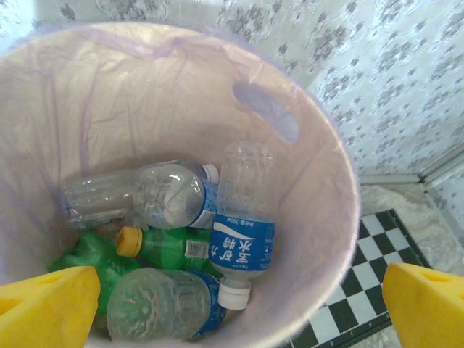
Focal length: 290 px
x, y, z in centimetres of the green plastic bottle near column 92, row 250 relative to the camera (x right, y down, z forward)?
-14.0, 7.4, 27.7
Tell me the coordinates of the blue label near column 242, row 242 in the camera's frame of reference, where the axes are x right, y down, z forward, in centimetres.
0.6, 6.2, 25.8
